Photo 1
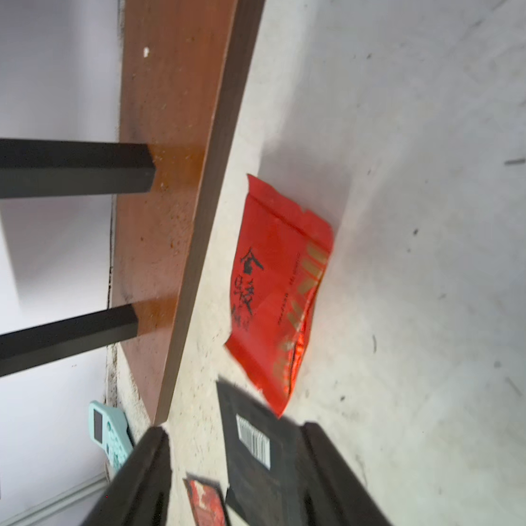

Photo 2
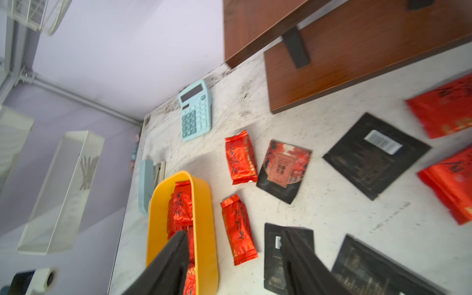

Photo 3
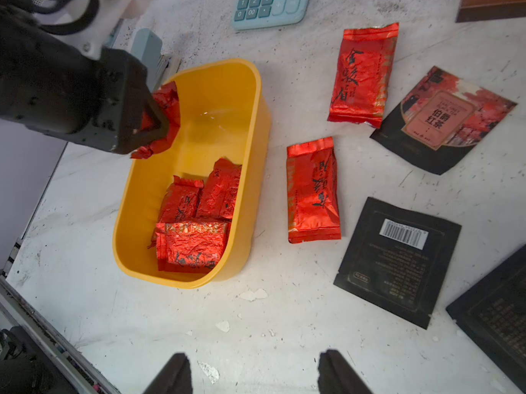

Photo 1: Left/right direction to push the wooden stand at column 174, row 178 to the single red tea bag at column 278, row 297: right.
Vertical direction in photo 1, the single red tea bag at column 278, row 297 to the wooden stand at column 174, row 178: up.
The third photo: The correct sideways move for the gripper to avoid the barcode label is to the left.
